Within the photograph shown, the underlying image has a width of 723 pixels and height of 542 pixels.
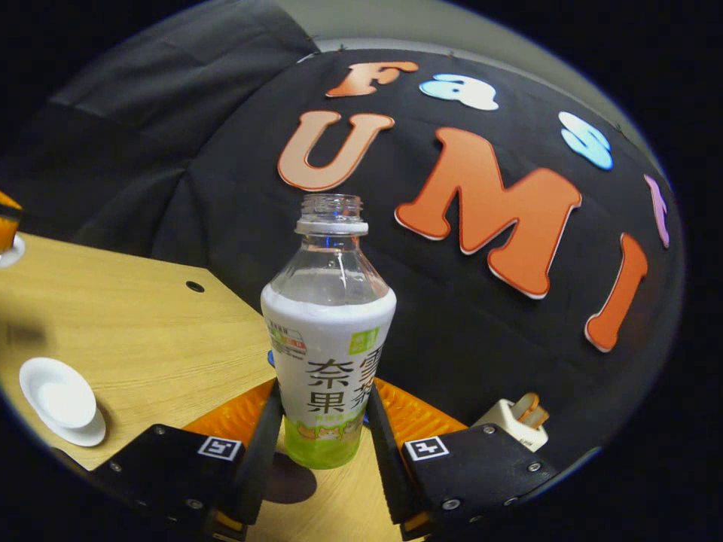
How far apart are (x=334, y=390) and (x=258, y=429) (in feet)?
0.14

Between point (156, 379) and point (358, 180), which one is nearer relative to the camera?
point (156, 379)

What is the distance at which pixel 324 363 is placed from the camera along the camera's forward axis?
84mm

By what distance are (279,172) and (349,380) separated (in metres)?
0.64

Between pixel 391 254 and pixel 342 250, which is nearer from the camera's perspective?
pixel 342 250

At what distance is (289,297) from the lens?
84mm

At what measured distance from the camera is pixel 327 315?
0.262 ft

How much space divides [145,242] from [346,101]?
2.886ft

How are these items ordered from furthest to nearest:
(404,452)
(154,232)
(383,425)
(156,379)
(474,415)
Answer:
1. (154,232)
2. (474,415)
3. (156,379)
4. (383,425)
5. (404,452)

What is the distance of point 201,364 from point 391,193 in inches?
19.98

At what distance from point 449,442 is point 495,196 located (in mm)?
497

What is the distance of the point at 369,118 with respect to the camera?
1.764 feet

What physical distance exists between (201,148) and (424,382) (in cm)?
111.3

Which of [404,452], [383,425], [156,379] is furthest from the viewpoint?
[156,379]

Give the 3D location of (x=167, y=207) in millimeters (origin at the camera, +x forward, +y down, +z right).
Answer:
(653, -282, -704)

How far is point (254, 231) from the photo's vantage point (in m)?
0.58

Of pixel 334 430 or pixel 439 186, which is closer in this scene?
pixel 334 430

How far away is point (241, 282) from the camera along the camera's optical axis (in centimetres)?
59.0

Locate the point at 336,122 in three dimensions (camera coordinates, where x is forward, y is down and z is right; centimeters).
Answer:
(56.2, -48.0, -5.1)

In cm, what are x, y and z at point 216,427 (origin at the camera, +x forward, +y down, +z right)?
(7.2, 8.2, -6.2)

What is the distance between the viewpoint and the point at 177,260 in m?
0.66

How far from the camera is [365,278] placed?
0.10 m

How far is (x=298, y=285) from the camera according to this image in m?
0.09
